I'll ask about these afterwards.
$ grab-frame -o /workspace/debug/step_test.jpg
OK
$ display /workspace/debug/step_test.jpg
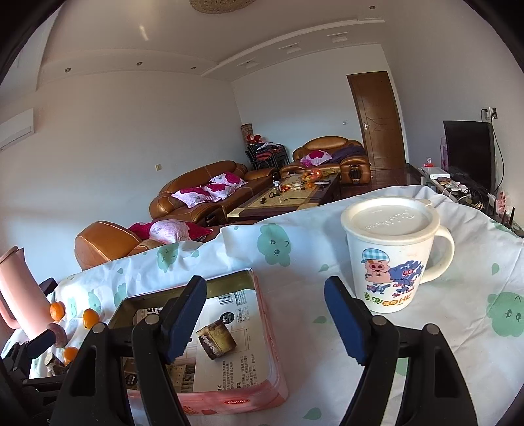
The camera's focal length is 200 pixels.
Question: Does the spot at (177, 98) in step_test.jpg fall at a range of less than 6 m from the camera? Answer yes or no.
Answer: Yes

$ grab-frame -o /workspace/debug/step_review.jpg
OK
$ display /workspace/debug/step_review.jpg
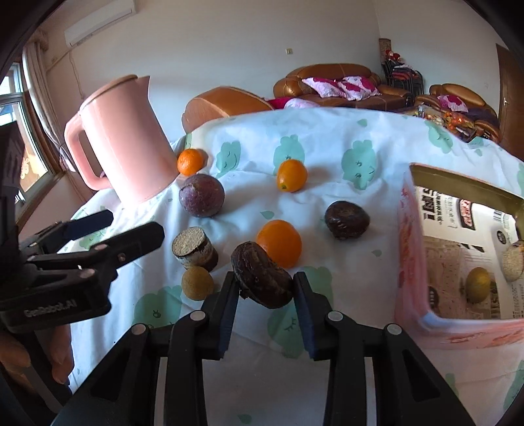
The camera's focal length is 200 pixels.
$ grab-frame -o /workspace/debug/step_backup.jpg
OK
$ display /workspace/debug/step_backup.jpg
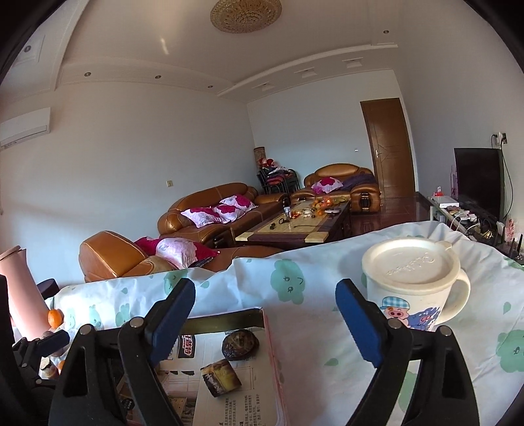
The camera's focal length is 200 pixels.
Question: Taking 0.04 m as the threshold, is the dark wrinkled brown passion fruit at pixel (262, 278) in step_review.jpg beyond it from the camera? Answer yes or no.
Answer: Yes

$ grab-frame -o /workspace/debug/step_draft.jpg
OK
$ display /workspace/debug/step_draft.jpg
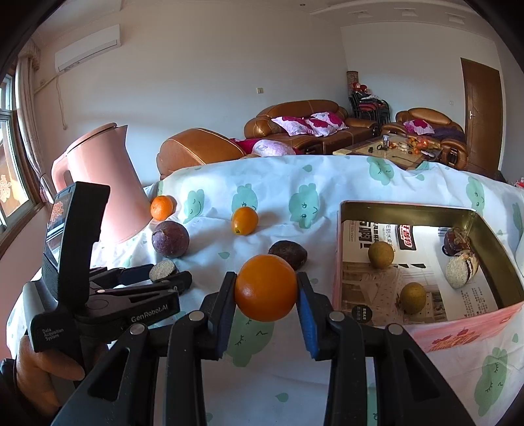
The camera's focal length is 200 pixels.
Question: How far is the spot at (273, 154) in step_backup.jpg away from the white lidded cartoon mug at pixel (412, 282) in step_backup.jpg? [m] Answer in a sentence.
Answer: That's roughly 4.68 m.

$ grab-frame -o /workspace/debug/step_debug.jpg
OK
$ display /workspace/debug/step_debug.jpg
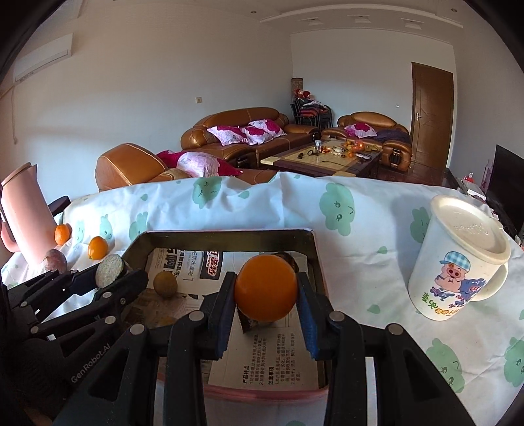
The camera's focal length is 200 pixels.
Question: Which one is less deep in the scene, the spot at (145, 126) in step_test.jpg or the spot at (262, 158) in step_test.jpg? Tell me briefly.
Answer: the spot at (145, 126) in step_test.jpg

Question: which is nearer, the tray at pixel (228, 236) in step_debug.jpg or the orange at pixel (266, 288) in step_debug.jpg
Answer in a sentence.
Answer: The orange is closer to the camera.

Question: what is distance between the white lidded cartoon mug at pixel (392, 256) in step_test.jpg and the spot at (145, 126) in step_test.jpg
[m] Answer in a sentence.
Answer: I'd say 3.20 m.

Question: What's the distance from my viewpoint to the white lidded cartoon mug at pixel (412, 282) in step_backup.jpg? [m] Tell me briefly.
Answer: Maybe 0.12 m.

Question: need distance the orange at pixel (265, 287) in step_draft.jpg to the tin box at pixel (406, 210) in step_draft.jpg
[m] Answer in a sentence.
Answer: The distance is about 0.19 m.

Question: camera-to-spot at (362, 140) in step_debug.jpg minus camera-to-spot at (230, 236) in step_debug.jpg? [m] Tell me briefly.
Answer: by 2.37 m

